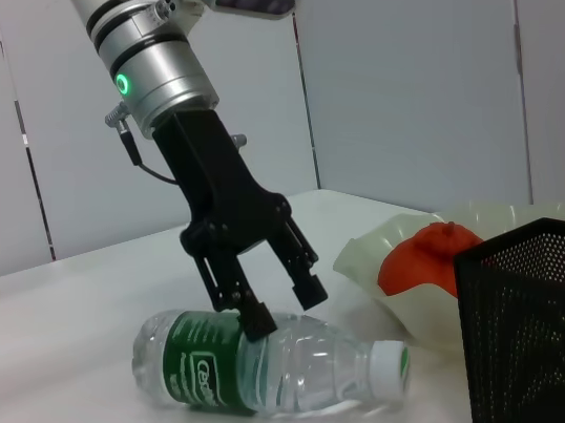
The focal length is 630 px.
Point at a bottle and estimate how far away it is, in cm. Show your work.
Position in the image: (193, 359)
Edges: (132, 360), (407, 367)
Span in the image = √((407 − 132)² + (367 − 360)²) = 275 px
Real span ≈ 18.0 cm
Depth = focal length × real span / span in the image = 630 × 18.0 / 275 = 41.2 cm
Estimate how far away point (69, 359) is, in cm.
52.5
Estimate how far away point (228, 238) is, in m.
0.359
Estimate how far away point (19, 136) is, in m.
0.801
